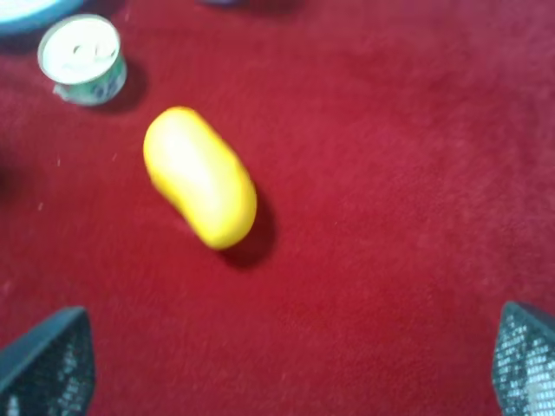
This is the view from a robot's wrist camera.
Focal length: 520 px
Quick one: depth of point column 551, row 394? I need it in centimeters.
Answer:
About 10.7 cm.
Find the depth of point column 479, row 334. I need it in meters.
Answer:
About 0.382 m.
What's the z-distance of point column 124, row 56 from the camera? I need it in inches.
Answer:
About 18.7 in.
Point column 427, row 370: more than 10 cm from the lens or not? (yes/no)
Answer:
Yes.
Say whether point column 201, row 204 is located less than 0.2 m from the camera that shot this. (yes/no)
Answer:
No.
